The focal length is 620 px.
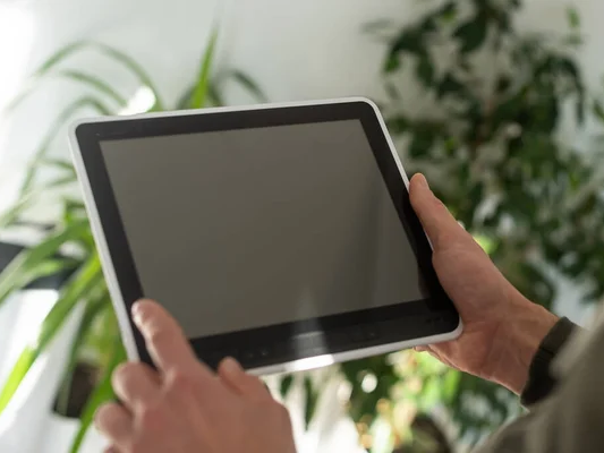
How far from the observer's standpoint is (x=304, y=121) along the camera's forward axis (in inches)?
26.6

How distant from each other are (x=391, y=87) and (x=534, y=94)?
296 mm

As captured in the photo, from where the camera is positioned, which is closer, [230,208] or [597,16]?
[230,208]

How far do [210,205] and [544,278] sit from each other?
85cm

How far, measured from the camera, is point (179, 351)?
452 mm

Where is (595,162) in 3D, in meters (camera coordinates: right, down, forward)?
(0.68, -0.15, 1.41)

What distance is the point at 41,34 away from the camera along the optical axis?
0.99m

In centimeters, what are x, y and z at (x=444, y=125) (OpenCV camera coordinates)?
(30, -21, 130)

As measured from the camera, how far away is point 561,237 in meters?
1.37

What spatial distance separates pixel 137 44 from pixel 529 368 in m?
0.81

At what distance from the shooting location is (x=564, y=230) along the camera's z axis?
138 centimetres

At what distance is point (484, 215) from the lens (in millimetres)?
1355

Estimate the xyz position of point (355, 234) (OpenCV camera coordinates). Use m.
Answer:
(0.06, 0.01, 0.65)

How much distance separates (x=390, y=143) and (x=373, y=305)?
19 cm

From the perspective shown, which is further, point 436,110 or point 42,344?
point 436,110

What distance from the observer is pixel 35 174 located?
41.3 inches

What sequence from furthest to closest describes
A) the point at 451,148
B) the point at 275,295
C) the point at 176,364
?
1. the point at 451,148
2. the point at 275,295
3. the point at 176,364

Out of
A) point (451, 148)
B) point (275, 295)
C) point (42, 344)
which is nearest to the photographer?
point (275, 295)

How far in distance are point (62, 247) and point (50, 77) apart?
28cm

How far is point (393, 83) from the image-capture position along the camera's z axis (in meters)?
1.32

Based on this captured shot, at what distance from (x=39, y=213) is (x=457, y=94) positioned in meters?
0.83

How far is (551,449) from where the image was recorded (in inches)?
11.5

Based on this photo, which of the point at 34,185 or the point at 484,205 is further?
the point at 484,205
